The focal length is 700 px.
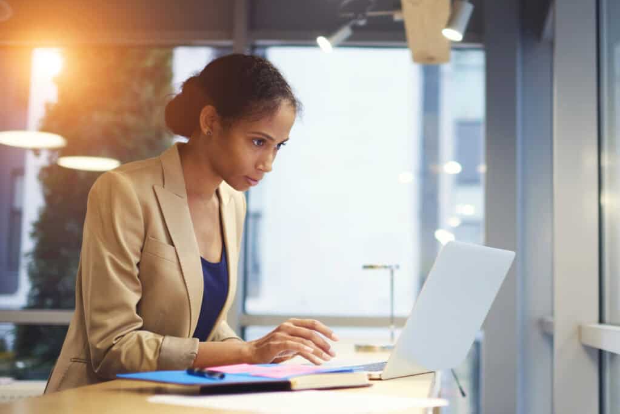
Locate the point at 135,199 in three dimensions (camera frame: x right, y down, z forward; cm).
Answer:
(-39, -2, 157)

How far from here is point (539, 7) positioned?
4.13 metres

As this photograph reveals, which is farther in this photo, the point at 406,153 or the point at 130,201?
the point at 406,153

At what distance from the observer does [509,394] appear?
3.98m

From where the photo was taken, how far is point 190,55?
4480mm

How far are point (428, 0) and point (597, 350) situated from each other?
1657 millimetres

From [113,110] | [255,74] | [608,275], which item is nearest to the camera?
[255,74]

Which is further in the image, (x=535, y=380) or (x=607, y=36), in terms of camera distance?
(x=535, y=380)

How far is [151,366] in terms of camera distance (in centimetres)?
138

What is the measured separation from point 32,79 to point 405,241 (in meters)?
2.57

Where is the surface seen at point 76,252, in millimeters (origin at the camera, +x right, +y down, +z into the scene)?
(-1453, 281, 4376)

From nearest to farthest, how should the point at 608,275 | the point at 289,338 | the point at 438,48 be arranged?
1. the point at 289,338
2. the point at 608,275
3. the point at 438,48

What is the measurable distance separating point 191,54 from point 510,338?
261 cm

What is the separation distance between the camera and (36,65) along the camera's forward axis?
4496mm

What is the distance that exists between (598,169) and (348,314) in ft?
6.58

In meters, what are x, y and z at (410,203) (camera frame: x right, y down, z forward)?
(0.61, -0.02, 4.28)

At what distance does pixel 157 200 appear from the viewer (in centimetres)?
161

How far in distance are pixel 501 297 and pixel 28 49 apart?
130 inches

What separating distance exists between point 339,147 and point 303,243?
635 millimetres

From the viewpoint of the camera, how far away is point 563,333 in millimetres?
2584

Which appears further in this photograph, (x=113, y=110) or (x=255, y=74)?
(x=113, y=110)

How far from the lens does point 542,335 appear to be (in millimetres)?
3990

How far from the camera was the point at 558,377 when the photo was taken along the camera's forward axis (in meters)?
2.58
